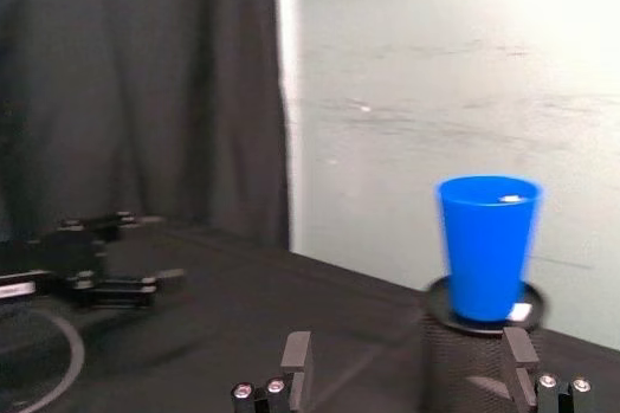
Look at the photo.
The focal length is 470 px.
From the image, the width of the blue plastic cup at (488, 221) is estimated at 4.8 centimetres.
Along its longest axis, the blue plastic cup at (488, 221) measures 9.6 centimetres.
